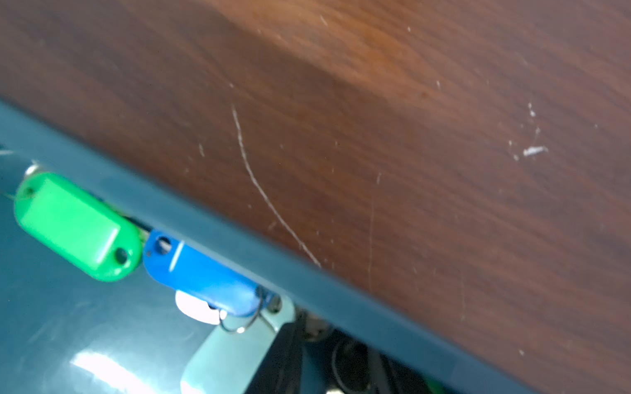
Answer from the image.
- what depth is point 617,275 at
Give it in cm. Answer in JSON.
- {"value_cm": 12.0}
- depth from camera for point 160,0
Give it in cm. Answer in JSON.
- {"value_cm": 12.0}
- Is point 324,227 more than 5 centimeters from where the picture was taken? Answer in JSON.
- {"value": true}
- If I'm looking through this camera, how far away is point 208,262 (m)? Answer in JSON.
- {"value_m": 0.107}
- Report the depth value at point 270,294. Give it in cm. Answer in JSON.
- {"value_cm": 11.0}
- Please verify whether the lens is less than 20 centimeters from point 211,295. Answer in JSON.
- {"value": true}
